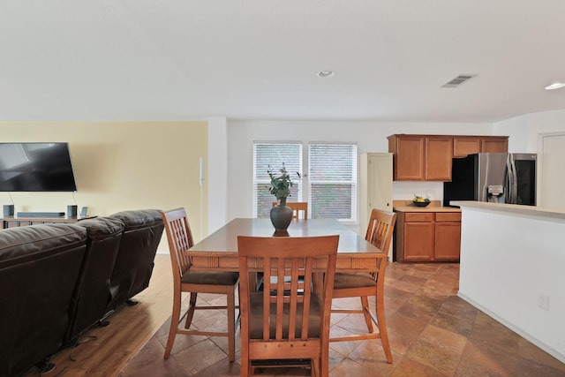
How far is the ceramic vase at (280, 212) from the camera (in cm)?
211.7
